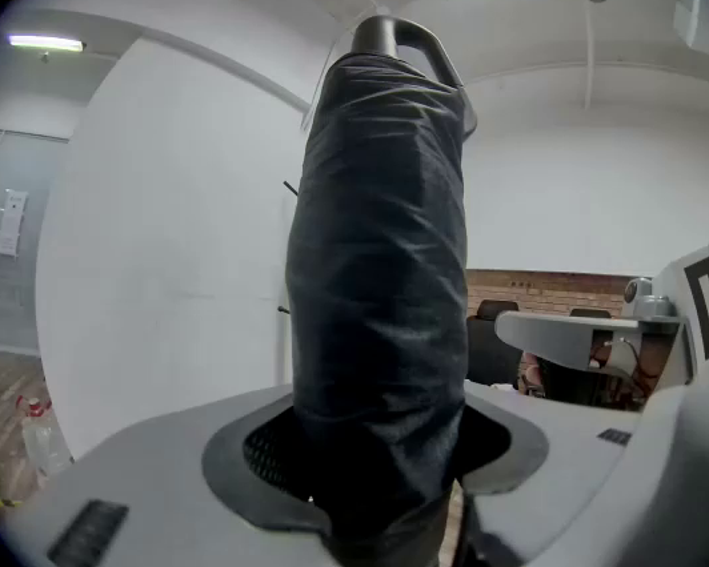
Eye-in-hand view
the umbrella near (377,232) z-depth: 6.0 centimetres
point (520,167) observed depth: 145.4 centimetres
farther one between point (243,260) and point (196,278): point (243,260)
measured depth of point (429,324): 6.2 centimetres
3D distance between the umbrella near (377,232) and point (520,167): 246.0 centimetres
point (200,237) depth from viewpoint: 78.5 centimetres
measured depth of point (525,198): 143.4 centimetres
